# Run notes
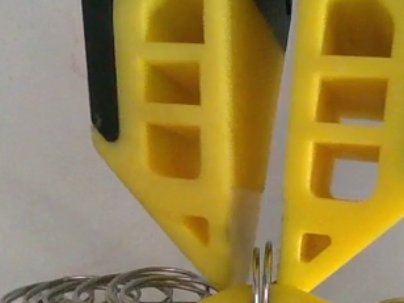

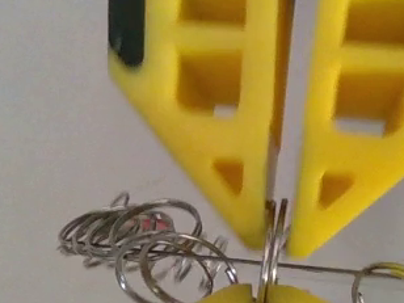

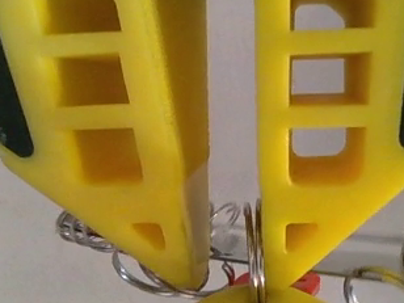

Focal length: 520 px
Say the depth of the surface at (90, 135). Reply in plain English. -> Depth: 0.080 m.
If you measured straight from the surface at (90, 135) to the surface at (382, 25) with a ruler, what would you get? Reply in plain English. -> Roughly 0.045 m in a straight line.
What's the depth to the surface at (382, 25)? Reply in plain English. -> About 0.062 m from the camera.
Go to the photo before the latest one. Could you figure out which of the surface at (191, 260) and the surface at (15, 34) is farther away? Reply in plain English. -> The surface at (15, 34) is the more distant one.
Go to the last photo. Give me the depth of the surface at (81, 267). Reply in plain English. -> It's roughly 0.306 m from the lens.
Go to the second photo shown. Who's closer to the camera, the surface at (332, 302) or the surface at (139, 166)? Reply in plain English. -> The surface at (332, 302) is in front.
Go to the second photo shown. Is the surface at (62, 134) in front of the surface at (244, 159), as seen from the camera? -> No.
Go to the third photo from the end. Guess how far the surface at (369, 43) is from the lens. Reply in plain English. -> It's 0.085 m away.
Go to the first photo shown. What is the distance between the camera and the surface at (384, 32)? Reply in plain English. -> Roughly 0.080 m.
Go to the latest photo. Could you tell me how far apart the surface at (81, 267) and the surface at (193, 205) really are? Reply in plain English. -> Around 0.235 m, point to point.
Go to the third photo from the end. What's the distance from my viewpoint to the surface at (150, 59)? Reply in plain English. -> 0.091 m from the camera.
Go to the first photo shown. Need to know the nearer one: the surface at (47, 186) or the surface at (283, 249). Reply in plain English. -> The surface at (283, 249), I think.
